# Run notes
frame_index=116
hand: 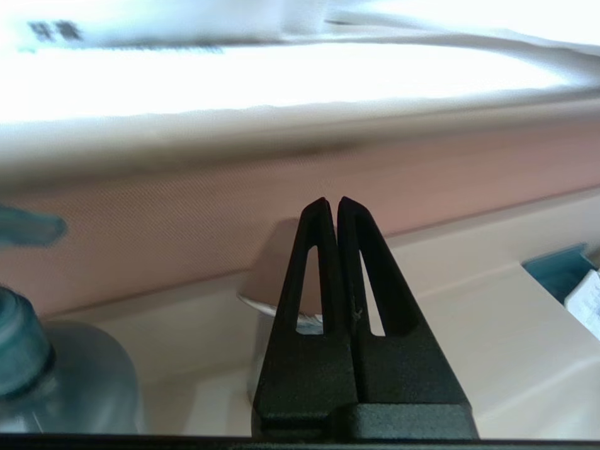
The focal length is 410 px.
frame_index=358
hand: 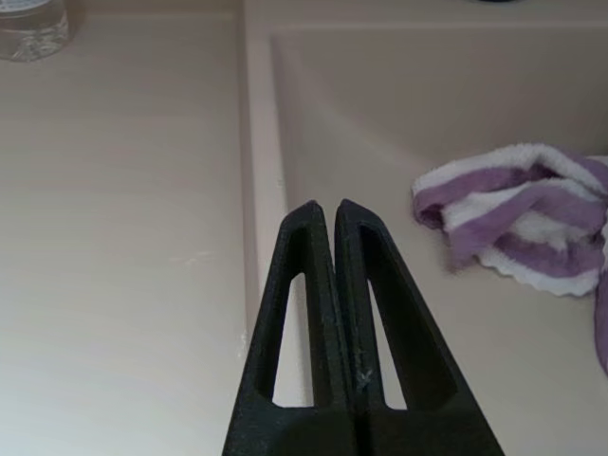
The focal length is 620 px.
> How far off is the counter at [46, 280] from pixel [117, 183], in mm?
80
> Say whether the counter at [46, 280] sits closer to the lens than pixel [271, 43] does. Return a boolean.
true
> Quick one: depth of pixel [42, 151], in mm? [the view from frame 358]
389
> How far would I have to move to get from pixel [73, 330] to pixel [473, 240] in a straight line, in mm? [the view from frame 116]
317
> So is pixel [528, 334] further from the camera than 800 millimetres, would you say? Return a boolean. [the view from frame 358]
false
